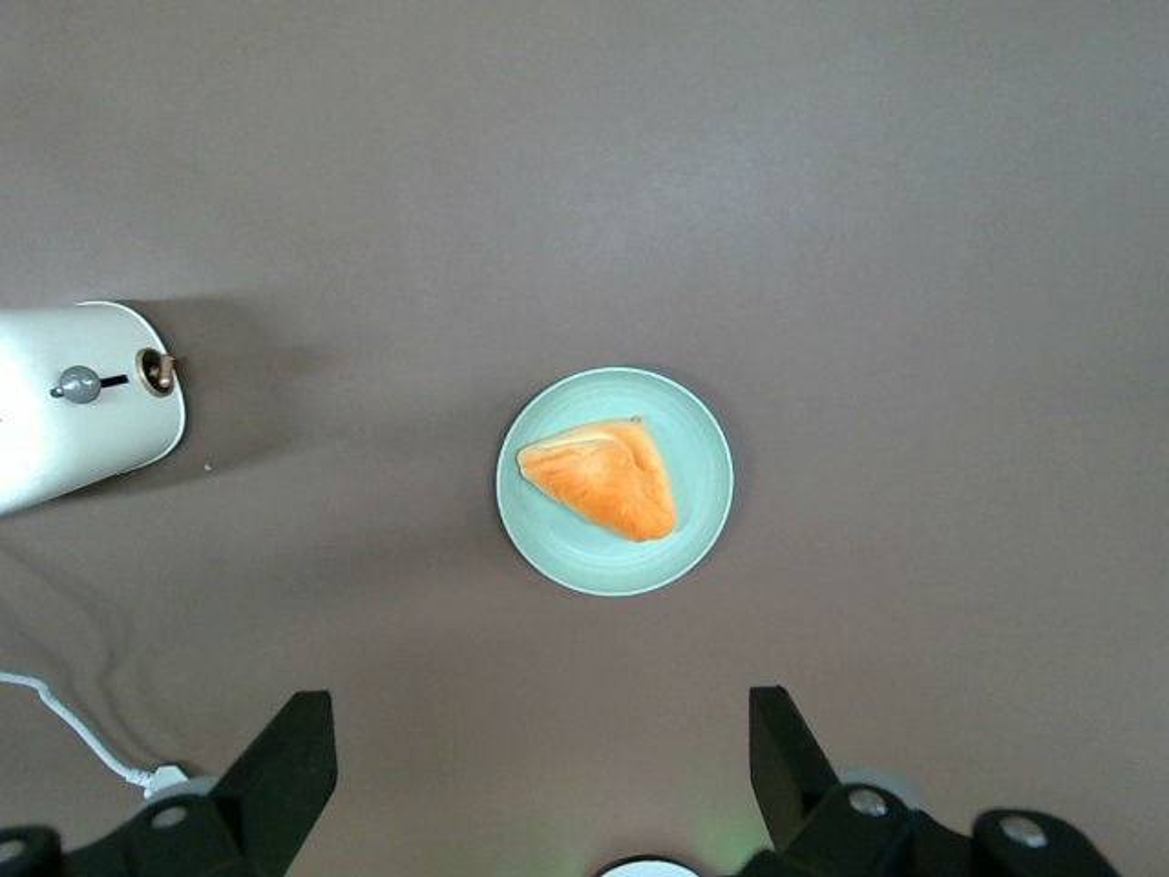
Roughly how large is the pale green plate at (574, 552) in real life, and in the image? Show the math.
Real size ≈ 19.9 cm
Edge pixels: (497, 481), (731, 481)
Apparent size = 731 - 497 = 234 px
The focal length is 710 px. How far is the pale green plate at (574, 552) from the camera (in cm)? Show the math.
Depth = focal length × real size / apparent size = 710 × 19.9 / 234 = 60.4 cm
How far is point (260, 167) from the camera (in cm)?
55.7
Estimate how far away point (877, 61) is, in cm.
55.1
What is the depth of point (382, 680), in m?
0.648
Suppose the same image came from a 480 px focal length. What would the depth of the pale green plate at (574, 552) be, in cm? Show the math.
Depth = focal length × real size / apparent size = 480 × 19.9 / 234 = 40.8 cm
